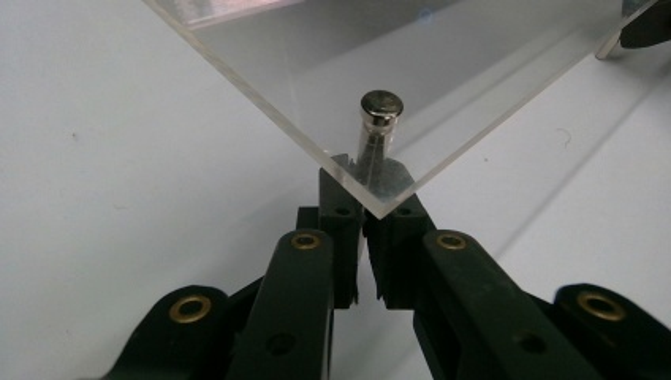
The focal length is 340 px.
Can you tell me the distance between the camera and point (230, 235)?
4.63 inches

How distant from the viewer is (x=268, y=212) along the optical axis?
0.124 m

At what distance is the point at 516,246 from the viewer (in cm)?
13.7

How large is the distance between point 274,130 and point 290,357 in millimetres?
106

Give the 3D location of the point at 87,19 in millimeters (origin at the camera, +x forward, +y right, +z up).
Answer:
(153, -111, 77)

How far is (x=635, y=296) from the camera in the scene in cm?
13.6

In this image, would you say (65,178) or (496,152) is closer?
(65,178)

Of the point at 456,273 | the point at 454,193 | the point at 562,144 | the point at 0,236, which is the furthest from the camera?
the point at 562,144

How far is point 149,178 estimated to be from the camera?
123 millimetres

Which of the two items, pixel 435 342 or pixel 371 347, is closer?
pixel 435 342

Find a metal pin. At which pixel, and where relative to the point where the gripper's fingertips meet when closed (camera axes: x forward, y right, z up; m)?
(380,119), offset (-0.016, 0.007, 0.014)

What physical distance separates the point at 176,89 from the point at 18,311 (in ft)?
0.304

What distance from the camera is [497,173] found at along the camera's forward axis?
6.03 inches

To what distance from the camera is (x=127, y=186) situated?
120mm

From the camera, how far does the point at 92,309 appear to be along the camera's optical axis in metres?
0.100

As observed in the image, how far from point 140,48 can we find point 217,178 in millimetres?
76

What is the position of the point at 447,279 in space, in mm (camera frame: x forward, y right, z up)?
(63, 20, -16)
